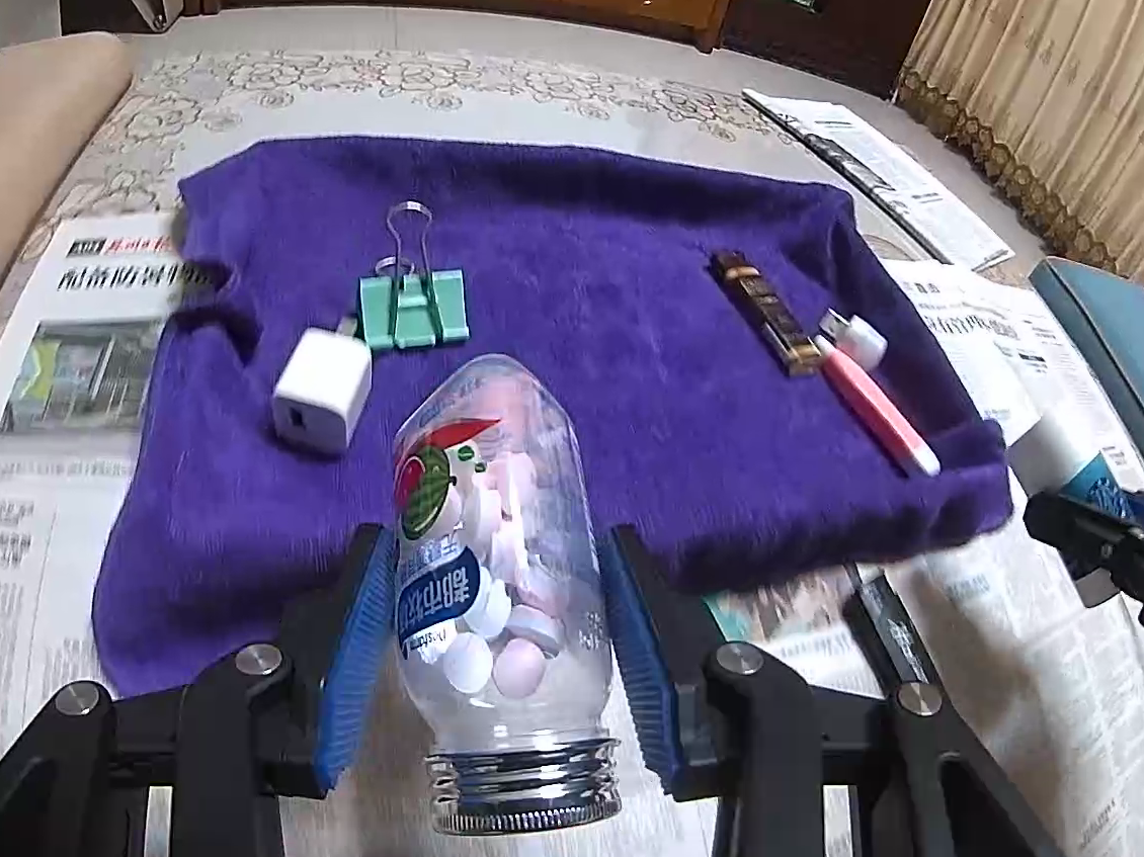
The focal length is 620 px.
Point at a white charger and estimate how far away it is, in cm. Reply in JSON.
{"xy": [317, 399], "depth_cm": 18.7}
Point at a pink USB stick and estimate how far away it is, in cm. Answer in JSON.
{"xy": [858, 390], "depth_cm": 25.6}
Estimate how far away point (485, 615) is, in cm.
8.5
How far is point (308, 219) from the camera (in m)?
0.267
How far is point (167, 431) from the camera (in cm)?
16.6
